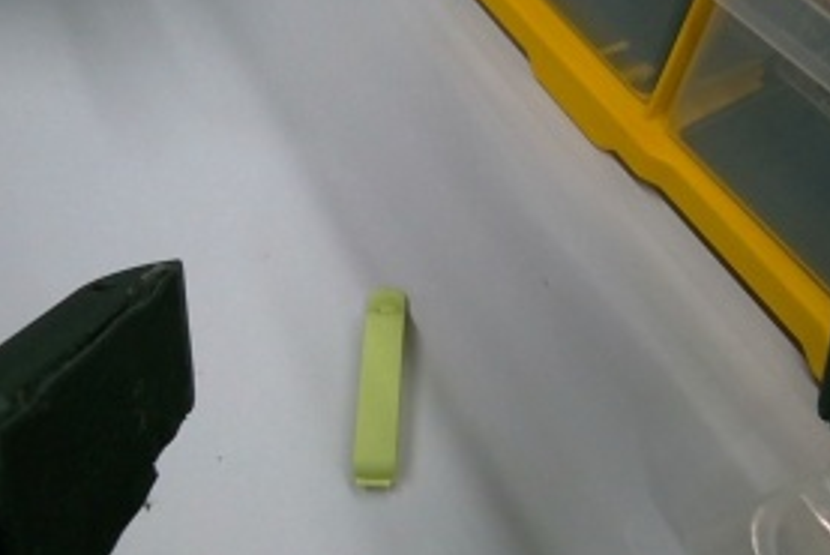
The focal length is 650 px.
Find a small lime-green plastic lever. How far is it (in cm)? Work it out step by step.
Location: (376, 445)
Edges: (374, 488), (386, 290)
Span in pixels = sqrt((386 - 374)**2 + (488 - 290)**2) = 198 px
True span ~ 6.6 cm
Depth = focal length * true span / span in pixels = 650 * 6.6 / 198 = 21.7 cm
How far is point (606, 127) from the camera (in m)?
0.264
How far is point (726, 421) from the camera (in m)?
0.215
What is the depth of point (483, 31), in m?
0.316
